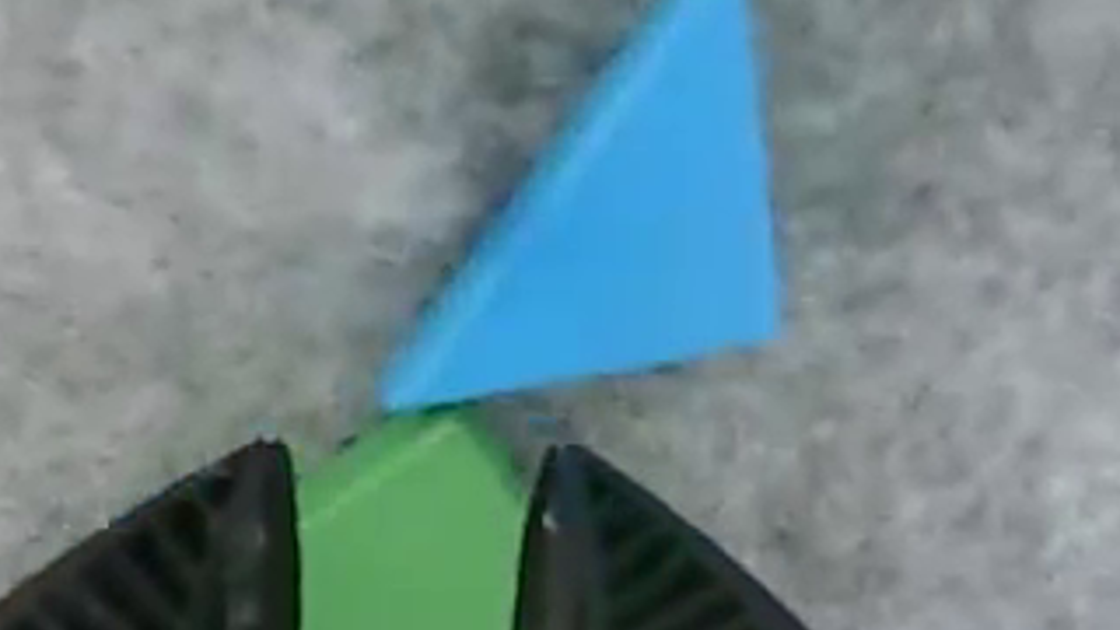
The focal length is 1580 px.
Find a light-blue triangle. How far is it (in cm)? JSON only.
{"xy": [635, 257], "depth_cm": 13.2}
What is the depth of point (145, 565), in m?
0.112
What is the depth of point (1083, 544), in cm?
15.4
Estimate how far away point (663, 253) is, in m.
0.132
